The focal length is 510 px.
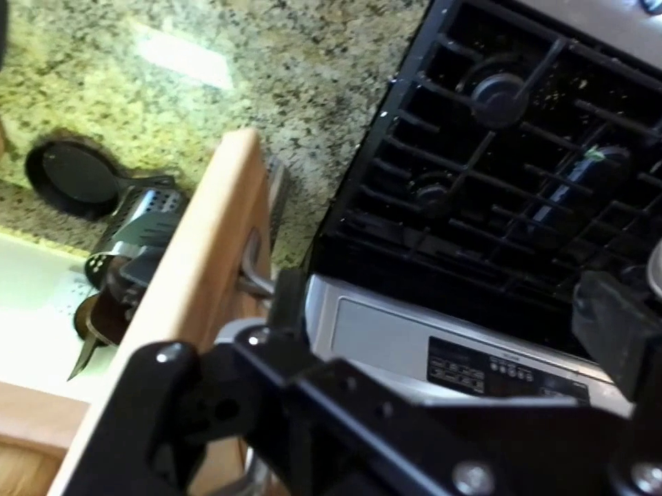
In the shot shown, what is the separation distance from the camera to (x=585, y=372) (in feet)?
3.001

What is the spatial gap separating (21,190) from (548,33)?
0.895 meters

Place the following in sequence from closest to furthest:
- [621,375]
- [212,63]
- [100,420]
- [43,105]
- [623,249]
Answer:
[100,420]
[621,375]
[212,63]
[43,105]
[623,249]

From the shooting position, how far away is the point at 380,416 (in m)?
0.084

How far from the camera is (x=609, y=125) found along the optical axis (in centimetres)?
72.0

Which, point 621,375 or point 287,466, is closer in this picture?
point 287,466

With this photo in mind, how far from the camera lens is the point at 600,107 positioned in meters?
0.708

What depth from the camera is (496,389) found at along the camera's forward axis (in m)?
0.825

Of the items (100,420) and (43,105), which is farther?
(43,105)

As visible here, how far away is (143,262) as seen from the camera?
25.54 inches

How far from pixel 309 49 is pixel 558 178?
428 millimetres

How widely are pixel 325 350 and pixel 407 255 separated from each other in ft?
0.874

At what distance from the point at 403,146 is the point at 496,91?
0.503ft

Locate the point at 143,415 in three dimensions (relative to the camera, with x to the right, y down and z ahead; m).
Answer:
(-0.033, 0.030, 0.090)

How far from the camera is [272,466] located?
0.109 metres

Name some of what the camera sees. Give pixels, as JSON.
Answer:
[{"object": "handle", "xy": [254, 269]}]

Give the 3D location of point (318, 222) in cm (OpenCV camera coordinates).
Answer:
(-2.3, -4.6, 92.9)

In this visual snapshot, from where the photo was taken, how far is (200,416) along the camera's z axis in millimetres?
113
